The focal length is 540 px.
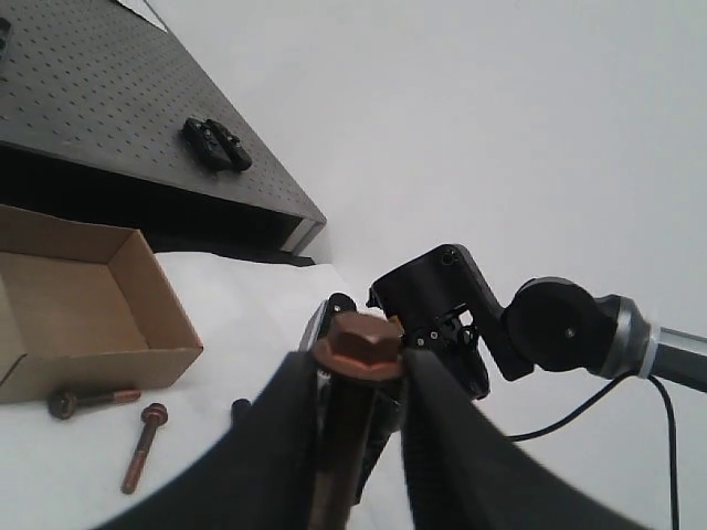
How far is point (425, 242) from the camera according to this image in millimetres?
842

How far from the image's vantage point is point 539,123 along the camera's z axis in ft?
2.497

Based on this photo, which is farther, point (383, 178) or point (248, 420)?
point (383, 178)

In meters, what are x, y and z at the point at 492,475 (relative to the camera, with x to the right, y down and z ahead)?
(0.018, 0.030, 0.071)

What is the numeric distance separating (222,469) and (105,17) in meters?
1.051

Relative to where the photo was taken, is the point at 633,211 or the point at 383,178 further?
the point at 383,178

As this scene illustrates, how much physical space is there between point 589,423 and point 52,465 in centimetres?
60.7

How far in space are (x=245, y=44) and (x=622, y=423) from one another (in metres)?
0.912

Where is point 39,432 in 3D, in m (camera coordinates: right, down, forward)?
(-0.208, 0.126, 0.364)

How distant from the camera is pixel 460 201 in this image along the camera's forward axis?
2.681 ft

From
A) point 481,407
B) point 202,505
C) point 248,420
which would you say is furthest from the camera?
point 481,407

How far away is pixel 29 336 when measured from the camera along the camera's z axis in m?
0.412

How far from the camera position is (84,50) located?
766mm

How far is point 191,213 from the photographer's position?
695mm

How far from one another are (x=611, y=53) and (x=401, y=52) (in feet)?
1.037

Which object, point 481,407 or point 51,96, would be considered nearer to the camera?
point 51,96

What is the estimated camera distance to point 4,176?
501mm

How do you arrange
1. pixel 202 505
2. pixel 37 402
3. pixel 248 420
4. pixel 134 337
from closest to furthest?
pixel 202 505 → pixel 248 420 → pixel 37 402 → pixel 134 337

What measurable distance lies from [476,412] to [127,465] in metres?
0.375

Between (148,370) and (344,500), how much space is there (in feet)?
1.180

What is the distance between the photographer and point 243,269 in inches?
28.52

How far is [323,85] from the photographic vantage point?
96.8 cm

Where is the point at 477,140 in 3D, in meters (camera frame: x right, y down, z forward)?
(0.183, -0.149, 0.809)
